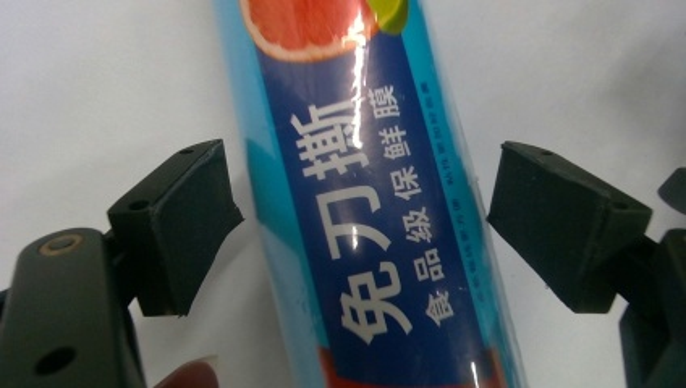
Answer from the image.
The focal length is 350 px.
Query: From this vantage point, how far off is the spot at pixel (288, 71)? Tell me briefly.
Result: Somewhere near 2.9 in.
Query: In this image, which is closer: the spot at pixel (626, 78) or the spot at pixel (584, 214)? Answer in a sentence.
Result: The spot at pixel (584, 214) is closer to the camera.
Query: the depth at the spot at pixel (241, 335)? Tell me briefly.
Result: Around 4.5 in.
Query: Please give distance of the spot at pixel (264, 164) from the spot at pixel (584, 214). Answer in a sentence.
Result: I'd say 2.7 in.
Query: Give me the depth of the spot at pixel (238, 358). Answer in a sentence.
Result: Its depth is about 4.4 in.
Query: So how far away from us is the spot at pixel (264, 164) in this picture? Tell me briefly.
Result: 3.1 in or so.
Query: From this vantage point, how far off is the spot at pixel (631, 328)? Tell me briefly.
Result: About 2.6 in from the camera.
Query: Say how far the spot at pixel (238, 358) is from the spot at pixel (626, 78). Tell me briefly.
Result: Roughly 8.6 in in a straight line.
